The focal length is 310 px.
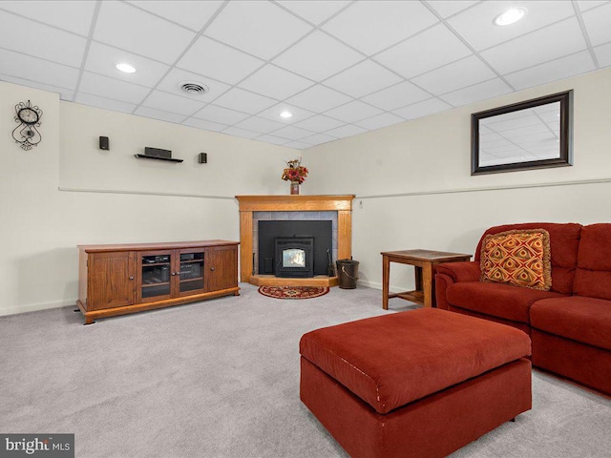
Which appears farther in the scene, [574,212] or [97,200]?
[97,200]

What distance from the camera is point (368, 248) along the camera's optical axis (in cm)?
486

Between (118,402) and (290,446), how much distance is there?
1.05 m

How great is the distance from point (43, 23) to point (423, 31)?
2792 millimetres

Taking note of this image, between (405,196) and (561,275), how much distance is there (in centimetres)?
216

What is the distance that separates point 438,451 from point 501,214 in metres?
2.90

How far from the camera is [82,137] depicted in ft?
12.5

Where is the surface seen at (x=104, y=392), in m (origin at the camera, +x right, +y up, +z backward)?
(-1.21, -0.98, -1.86)

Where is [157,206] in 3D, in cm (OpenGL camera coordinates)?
(-210, 32, -438)

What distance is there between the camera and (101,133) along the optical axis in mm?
3951

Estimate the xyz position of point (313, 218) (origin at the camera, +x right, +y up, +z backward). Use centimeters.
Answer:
(13, 17, -514)

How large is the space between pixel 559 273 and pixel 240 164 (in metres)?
4.46

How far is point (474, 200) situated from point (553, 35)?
68.3 inches

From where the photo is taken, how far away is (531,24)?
86.9 inches

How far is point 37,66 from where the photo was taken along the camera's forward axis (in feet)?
9.44

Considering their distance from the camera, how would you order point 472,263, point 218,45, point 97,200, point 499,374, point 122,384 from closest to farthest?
1. point 499,374
2. point 122,384
3. point 218,45
4. point 472,263
5. point 97,200

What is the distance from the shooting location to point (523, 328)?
2225mm

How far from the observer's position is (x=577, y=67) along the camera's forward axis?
9.11 feet

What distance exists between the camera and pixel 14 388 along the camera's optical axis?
1881mm

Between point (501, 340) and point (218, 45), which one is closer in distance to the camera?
point (501, 340)

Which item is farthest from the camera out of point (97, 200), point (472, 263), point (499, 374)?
point (97, 200)

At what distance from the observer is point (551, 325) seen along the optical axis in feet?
6.61

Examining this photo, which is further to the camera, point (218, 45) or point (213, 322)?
point (213, 322)
